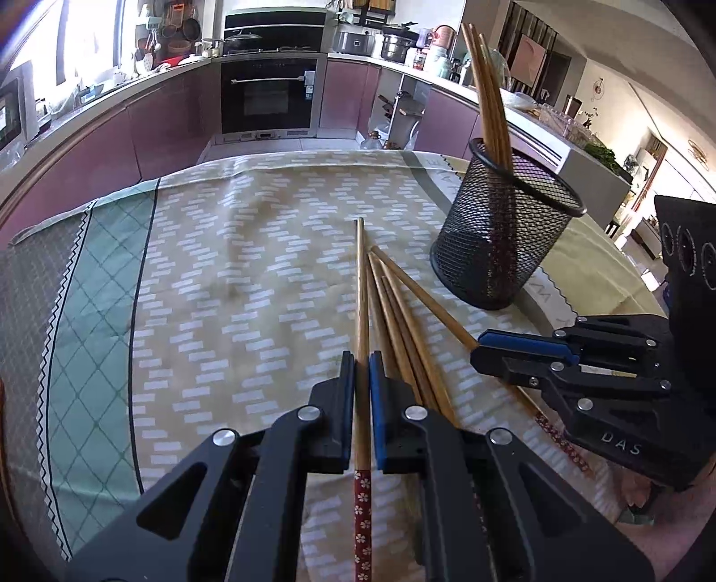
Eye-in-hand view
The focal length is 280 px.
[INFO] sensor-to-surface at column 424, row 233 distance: 23 centimeters
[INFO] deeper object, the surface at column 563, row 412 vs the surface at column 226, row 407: the surface at column 226, row 407
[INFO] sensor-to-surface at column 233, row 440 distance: 6 centimeters
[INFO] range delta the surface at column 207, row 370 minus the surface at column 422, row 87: -106 centimeters
